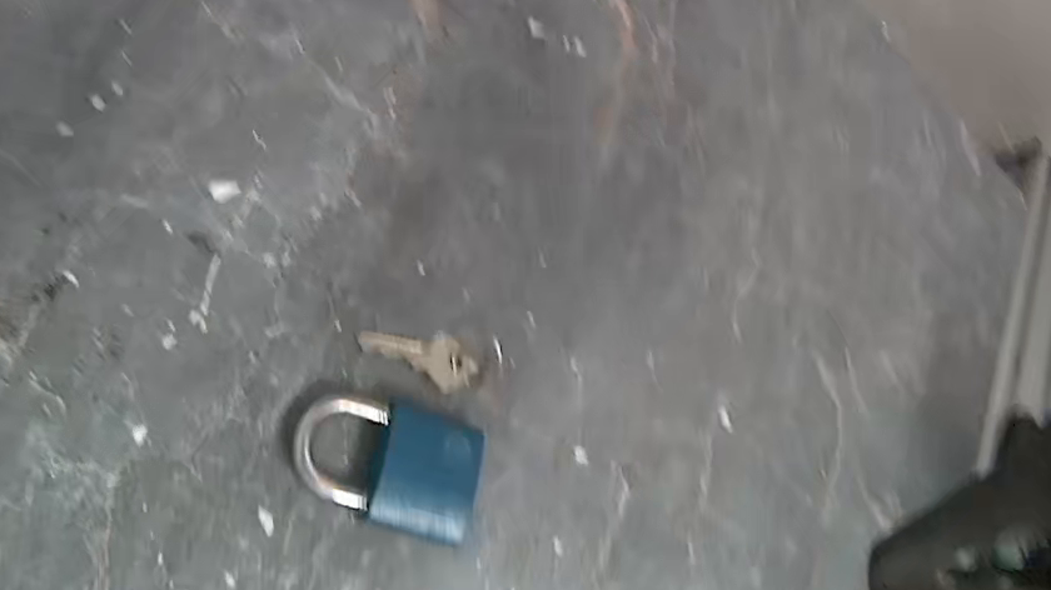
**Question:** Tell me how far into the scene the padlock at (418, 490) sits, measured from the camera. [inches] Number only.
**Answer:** 10.8

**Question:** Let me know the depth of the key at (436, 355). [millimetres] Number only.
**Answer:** 308

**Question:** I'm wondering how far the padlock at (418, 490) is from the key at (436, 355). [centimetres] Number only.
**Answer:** 4.8

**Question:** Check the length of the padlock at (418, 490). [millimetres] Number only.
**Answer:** 63

